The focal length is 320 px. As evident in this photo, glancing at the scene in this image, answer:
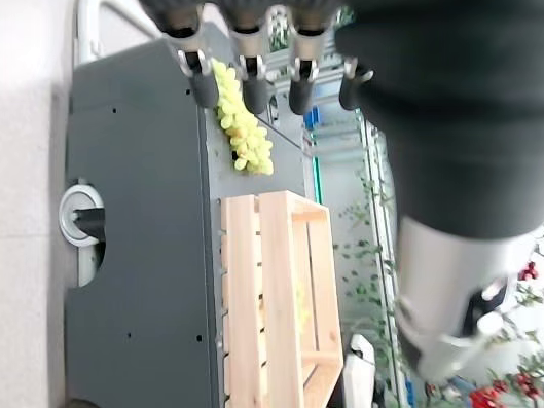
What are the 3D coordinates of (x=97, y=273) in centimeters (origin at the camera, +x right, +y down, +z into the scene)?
(-33.8, 13.7, 64.9)

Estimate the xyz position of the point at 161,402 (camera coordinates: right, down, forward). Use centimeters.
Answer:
(-19.1, 34.7, 56.7)

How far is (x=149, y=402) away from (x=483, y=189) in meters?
0.68

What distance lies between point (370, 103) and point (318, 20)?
0.04 meters

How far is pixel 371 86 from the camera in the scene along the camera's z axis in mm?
72

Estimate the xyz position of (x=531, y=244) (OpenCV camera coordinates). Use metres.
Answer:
(0.061, 0.009, 0.072)

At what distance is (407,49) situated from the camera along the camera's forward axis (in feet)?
0.20

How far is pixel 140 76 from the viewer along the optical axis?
66.6cm

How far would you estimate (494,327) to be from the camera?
8.4 cm

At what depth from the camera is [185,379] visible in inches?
21.75

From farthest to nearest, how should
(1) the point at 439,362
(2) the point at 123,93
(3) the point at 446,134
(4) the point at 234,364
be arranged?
1. (2) the point at 123,93
2. (4) the point at 234,364
3. (1) the point at 439,362
4. (3) the point at 446,134

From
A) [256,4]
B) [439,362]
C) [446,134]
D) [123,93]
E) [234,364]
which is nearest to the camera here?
[446,134]

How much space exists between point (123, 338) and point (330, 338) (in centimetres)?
50.0

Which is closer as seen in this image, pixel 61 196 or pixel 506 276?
pixel 506 276

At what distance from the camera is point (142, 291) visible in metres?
0.61

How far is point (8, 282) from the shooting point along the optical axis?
0.61 meters

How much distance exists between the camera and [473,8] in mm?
50

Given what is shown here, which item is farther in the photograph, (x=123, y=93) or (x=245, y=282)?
(x=123, y=93)

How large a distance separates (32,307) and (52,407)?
0.20 meters

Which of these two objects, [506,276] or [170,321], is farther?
[170,321]

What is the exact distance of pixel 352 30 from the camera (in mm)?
66

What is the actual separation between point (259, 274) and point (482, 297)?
498mm

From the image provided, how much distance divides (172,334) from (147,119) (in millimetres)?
404
